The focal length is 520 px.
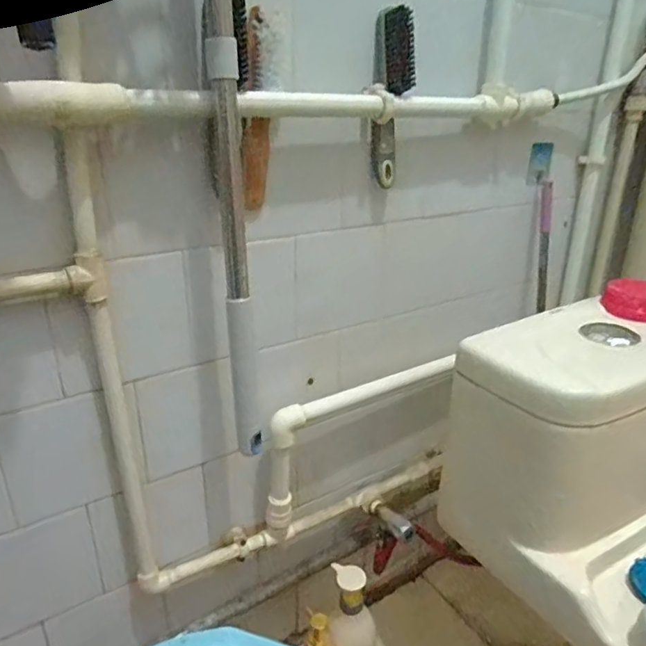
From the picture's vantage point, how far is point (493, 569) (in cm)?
66.5

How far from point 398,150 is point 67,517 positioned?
25.06 inches

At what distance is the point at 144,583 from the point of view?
0.686m

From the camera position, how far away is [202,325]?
0.652 metres

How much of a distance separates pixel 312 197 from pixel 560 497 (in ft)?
1.638

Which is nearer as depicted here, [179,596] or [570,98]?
[179,596]

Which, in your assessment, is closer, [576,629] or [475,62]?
[576,629]

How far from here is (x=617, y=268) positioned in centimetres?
109.3

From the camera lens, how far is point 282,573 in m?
0.836

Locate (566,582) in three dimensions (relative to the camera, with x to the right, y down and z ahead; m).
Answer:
(0.271, 0.289, 0.580)

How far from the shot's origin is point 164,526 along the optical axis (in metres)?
0.707

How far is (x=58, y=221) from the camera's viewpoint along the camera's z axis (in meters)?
0.523

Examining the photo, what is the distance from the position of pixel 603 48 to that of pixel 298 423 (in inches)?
31.85

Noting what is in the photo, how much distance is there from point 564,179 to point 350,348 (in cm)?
50.9

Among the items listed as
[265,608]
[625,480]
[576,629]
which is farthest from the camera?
[265,608]

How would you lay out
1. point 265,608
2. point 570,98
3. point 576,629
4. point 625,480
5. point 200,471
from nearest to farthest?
point 576,629
point 625,480
point 200,471
point 265,608
point 570,98

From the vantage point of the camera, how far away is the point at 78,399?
59.5cm

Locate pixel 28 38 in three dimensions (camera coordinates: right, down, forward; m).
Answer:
(-0.209, -0.202, 0.368)

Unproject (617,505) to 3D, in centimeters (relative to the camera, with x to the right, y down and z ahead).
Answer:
(36.2, 22.5, 63.9)

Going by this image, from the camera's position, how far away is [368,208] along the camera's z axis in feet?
2.410

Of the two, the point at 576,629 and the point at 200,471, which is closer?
the point at 576,629

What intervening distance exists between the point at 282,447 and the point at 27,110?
0.492 m

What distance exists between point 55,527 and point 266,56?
60.1 centimetres
